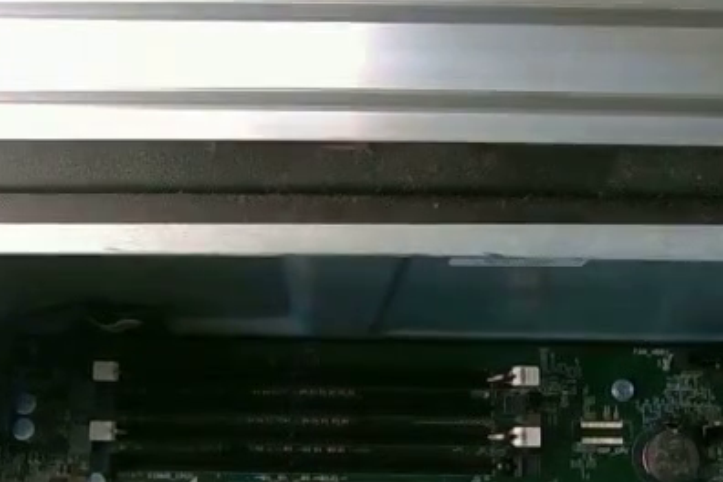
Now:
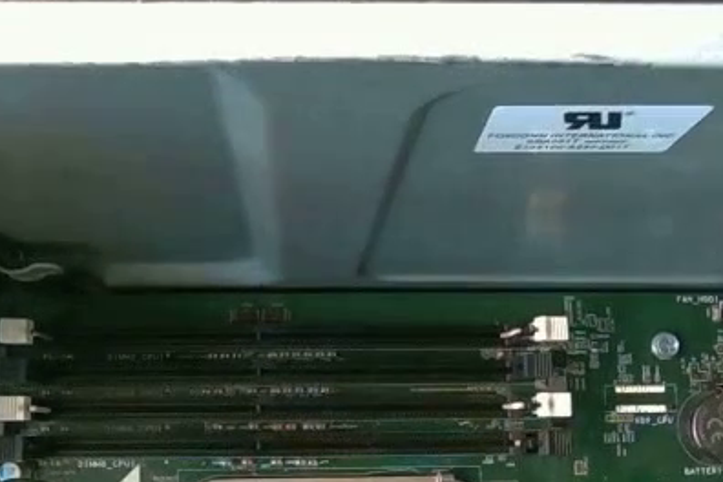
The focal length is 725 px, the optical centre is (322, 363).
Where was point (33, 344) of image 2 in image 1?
[118, 380]
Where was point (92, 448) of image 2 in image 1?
[160, 463]
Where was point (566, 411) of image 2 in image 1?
[537, 442]
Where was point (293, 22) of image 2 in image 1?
[328, 235]
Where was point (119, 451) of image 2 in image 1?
[181, 466]
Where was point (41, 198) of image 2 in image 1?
[140, 279]
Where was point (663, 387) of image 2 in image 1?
[621, 424]
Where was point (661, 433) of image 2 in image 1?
[618, 461]
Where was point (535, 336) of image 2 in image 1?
[513, 382]
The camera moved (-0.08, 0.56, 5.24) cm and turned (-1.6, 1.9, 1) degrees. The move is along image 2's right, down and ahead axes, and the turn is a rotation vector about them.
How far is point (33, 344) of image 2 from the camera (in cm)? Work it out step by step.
In image 1: (118, 380)
Lens distortion: small
Corrected for the turn = (118, 380) rotated by (1.6, -1.9, -1) degrees = (92, 364)
Shift in x = 92 − 33 = 59 px
Pixels from centre = 92 − 322 = -230 px
Depth = (focal length × move right − pixels from centre × move ahead) / shift = (725 × (-0.08) − (-230) × 5.24) / 59 = (-58 − (-1205.2)) / 59 = 1147.2 / 59 = 19.4 cm
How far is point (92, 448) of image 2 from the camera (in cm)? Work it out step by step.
In image 1: (160, 463)
Lens distortion: small
Corrected for the turn = (160, 463) rotated by (1.6, -1.9, -1) degrees = (137, 446)
Shift in x = 137 − 92 = 45 px
Pixels from centre = 137 − 322 = -185 px
Depth = (focal length × move right − pixels from centre × move ahead) / shift = (725 × (-0.08) − (-185) × 5.24) / 45 = (-58 − (-969.4)) / 45 = 911.4 / 45 = 20.3 cm
